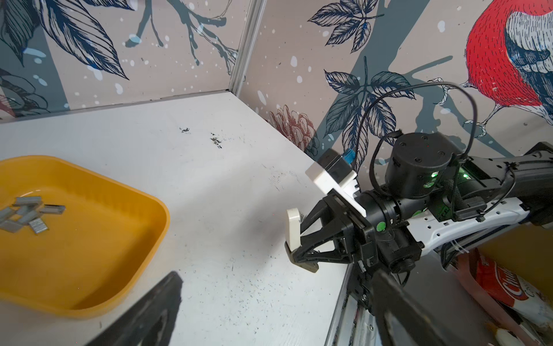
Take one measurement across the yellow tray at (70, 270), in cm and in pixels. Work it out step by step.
Real size: about 18.5 cm
Edge pixels: (48, 312), (91, 171)
Size in pixels = sqrt((91 - 48)^2 + (312 - 171)^2) = 147 px
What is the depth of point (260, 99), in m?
0.863
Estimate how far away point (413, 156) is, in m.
0.225
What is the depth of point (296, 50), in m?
0.695
